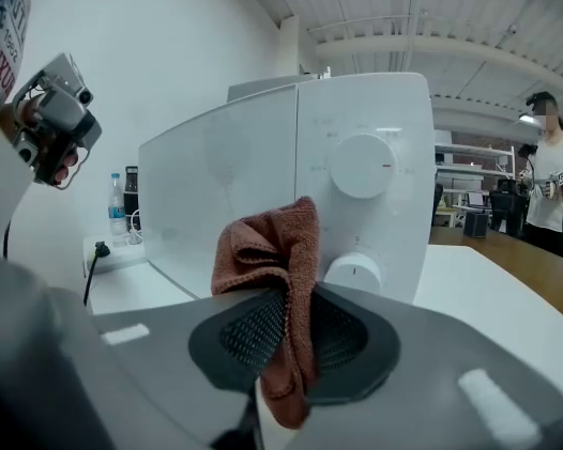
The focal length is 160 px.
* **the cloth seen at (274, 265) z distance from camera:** 11 cm
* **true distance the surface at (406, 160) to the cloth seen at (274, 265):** 11 cm
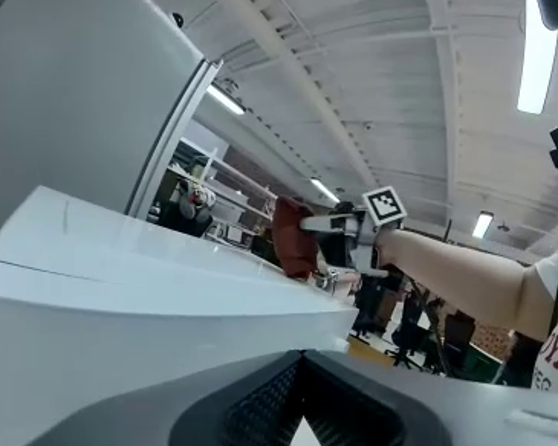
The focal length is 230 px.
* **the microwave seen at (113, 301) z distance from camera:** 10 cm
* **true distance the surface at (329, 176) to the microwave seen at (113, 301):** 465 cm
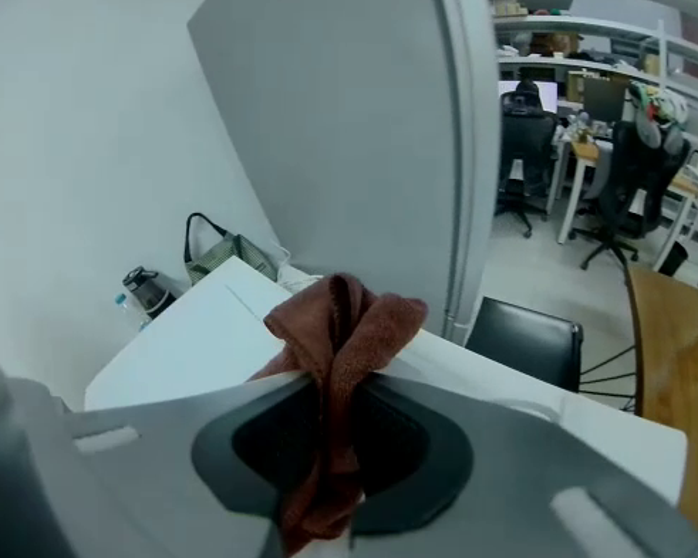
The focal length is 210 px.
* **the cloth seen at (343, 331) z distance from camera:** 11 cm
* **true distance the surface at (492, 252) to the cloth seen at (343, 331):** 185 cm
